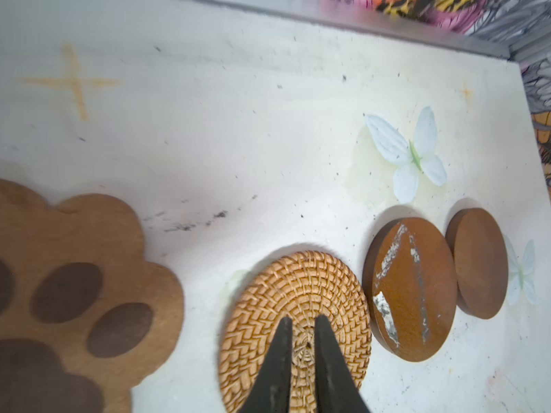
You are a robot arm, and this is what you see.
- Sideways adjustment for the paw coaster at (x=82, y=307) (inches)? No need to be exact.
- 4 inches to the left
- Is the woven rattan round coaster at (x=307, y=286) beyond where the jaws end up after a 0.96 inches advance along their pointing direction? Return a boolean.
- true
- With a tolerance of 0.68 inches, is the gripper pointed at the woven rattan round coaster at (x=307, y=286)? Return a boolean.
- false
